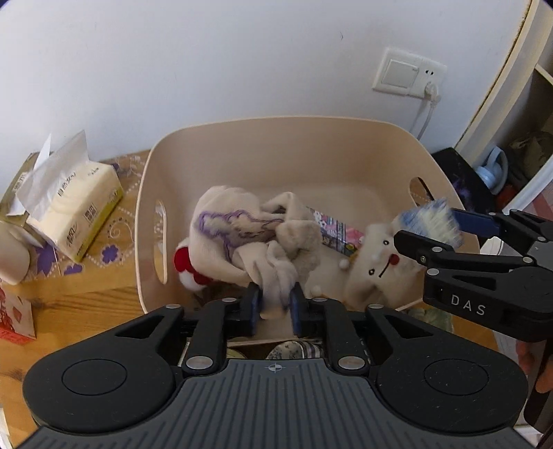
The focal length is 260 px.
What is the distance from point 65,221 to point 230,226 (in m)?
0.228

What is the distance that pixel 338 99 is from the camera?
1.305ft

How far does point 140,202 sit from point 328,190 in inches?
9.59

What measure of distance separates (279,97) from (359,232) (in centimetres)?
23.8

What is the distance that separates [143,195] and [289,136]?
16.4 centimetres

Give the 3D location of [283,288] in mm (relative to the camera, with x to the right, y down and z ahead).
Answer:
(4, 31, 125)

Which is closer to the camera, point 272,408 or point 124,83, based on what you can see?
point 272,408

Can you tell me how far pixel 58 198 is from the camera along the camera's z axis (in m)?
0.222

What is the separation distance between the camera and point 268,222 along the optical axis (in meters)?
0.137

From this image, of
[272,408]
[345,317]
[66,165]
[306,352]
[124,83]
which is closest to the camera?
[272,408]

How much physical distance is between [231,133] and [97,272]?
0.752ft

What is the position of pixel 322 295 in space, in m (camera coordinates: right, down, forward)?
(0.052, 0.076, 0.275)

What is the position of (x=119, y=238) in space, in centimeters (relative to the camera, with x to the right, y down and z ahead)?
(-19.9, 1.6, 28.5)

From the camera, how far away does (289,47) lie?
0.971ft

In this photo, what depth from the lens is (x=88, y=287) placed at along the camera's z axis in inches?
9.69

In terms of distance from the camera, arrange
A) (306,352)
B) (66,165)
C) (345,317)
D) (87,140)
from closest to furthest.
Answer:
(345,317), (306,352), (66,165), (87,140)

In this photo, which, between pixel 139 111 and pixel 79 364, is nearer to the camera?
pixel 79 364

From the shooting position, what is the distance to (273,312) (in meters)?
0.125

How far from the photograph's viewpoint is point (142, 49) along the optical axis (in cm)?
23.6

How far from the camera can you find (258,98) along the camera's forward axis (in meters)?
0.359

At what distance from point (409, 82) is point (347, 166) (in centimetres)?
25.3

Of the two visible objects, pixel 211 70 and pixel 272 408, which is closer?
pixel 272 408

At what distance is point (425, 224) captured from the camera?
168 millimetres
